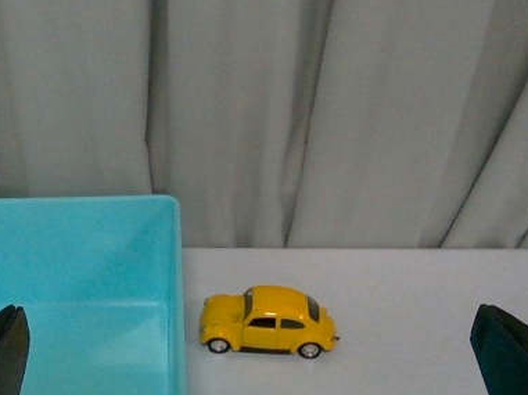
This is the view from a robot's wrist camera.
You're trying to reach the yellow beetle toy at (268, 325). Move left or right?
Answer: right
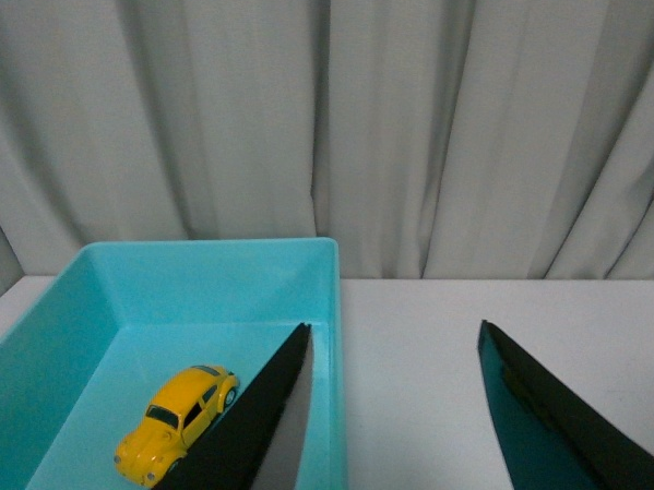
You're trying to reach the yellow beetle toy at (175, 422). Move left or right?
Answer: left
